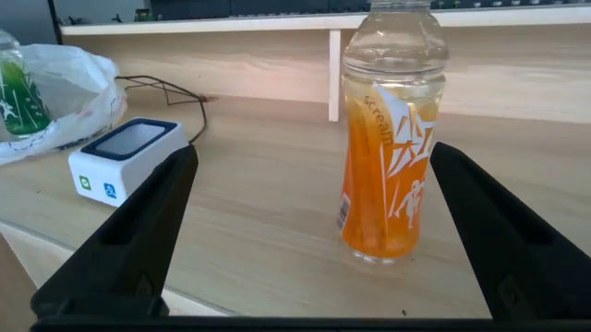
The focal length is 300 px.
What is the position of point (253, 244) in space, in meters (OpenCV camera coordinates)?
(-0.038, 0.074, 0.282)

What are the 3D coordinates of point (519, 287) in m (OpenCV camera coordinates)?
(0.053, 0.029, 0.071)

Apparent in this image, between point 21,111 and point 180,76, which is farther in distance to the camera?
point 180,76

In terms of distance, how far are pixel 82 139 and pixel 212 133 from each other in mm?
220

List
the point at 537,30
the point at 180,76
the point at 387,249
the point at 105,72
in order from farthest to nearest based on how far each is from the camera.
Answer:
the point at 180,76 → the point at 105,72 → the point at 537,30 → the point at 387,249

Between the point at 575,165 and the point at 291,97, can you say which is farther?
the point at 291,97

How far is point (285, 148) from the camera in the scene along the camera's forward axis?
453mm

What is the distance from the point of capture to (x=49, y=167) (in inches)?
17.46

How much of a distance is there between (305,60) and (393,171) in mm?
469

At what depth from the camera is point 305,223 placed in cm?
30.4

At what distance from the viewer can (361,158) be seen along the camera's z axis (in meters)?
0.201

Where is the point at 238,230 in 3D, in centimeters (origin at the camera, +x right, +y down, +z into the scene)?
(-5.5, 6.4, 30.1)

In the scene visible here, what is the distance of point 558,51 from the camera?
16.93 inches

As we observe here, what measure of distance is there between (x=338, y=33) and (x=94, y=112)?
1.408ft

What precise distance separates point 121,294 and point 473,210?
0.316 ft

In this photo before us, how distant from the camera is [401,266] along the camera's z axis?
0.826 feet

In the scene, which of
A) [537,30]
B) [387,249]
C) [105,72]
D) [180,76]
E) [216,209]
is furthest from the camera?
[180,76]

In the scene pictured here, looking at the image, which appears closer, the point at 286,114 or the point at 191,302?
the point at 191,302

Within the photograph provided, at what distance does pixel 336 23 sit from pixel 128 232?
0.449 meters

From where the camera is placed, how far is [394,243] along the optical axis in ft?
0.738

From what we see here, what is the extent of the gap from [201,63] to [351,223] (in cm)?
62.2

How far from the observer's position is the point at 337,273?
0.817ft

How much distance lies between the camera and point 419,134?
0.181m
